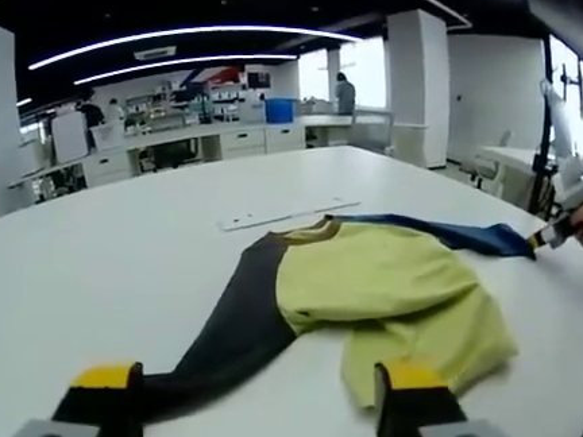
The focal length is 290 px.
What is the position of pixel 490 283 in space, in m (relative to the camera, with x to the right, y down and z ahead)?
(0.294, 0.084, 0.332)

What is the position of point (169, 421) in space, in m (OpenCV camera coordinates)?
(-0.094, 0.162, 0.169)

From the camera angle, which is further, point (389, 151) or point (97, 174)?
point (389, 151)

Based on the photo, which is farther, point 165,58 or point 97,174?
point 165,58

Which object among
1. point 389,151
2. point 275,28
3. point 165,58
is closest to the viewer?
point 389,151

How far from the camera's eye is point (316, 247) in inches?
16.60

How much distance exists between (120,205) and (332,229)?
55.2cm

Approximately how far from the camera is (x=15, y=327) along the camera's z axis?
0.750 ft

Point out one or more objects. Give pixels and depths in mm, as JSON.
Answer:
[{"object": "thin pale strip", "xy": [286, 213], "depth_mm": 558}, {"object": "colour-blocked garment", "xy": [351, 302], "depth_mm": 281}, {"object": "black sleeve", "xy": [221, 341], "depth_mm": 242}, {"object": "blue sleeve", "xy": [447, 232], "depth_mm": 435}, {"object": "white desk", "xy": [41, 294], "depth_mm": 302}]

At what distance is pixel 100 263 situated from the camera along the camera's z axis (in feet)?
1.28

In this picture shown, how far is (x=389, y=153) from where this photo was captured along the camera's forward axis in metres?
2.36

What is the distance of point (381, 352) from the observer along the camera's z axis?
239mm

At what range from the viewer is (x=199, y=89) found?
5587 mm

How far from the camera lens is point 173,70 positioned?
5.73m

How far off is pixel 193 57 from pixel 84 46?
9.276ft

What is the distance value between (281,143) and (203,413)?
2.52 m

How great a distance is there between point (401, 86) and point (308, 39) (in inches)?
125.01

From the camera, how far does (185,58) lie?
18.171ft
